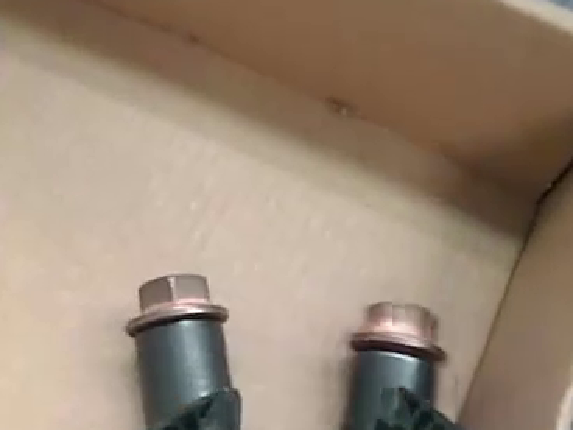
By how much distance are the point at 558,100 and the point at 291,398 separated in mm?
82

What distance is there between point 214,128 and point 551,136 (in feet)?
0.255

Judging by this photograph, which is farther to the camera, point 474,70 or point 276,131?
point 276,131

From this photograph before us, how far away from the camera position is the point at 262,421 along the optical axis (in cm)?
14.6

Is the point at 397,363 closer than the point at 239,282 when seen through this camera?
Yes

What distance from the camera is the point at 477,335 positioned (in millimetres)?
156

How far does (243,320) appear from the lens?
6.10 inches

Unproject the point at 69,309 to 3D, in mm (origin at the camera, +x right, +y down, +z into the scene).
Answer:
(-48, 21, 154)

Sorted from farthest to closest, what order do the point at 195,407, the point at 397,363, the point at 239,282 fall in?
the point at 239,282 > the point at 397,363 > the point at 195,407

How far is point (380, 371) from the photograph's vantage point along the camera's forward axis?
138 millimetres

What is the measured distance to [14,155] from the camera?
0.168 metres

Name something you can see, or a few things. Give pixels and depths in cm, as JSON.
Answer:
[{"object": "cardboard box", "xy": [296, 11], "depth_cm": 15.6}]

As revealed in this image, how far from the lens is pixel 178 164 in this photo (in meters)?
0.170

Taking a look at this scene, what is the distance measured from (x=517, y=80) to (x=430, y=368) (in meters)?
0.061

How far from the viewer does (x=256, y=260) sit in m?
0.161

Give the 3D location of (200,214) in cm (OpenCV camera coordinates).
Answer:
(-2.0, 0.0, 16.5)

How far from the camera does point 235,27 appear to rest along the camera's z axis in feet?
0.557

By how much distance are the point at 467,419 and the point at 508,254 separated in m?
0.043
